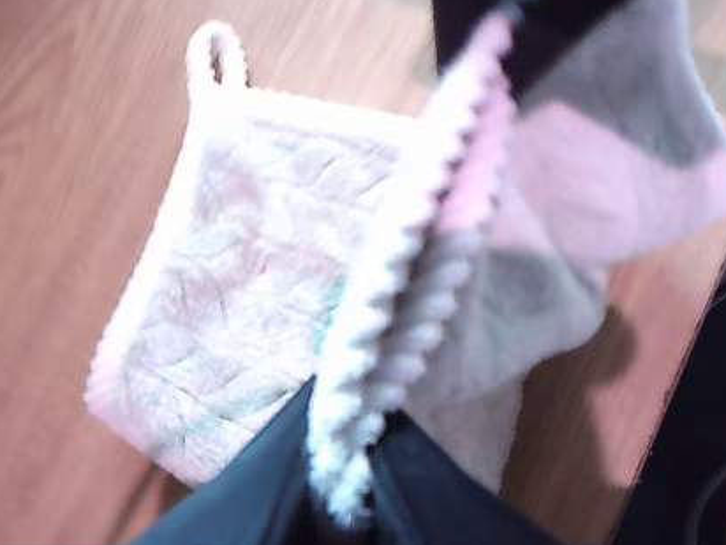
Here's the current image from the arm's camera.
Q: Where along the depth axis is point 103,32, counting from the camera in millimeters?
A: 344 millimeters
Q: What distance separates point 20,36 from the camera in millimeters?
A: 356 millimeters
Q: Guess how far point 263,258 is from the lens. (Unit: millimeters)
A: 280 millimeters
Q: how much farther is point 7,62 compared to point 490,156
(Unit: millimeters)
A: 220 millimeters
